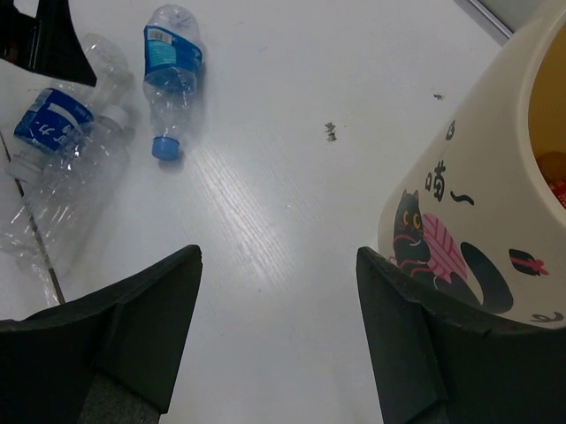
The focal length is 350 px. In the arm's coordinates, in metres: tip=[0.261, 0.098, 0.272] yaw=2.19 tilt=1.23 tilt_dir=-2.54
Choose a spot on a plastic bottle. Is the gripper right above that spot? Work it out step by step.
Plastic bottle: pixel (65, 106)
Going straight down, the gripper lands at: (279, 306)
Error right in the image ≈ -0.263 m
Error up in the image ≈ 0.229 m
Image right, in the arm's axes = (cos(yaw), sin(yaw)) = (cos(2.19), sin(2.19)) = (-0.580, 0.814)
Image up, in the arm's axes = (-sin(yaw), cos(yaw)) = (-0.814, -0.580)
Move = error right × image right + error up × image up = -0.263 × (-0.580, 0.814) + 0.229 × (-0.814, -0.580) = (-0.034, -0.347) m
Goal = tip + move = (0.261, 0.098) + (-0.034, -0.347) = (0.227, -0.249) m
Length of the move = √((-0.034)² + (-0.347)²) = 0.349 m
Lined up (within 0.02 m)? 0.349 ≥ 0.02, so no
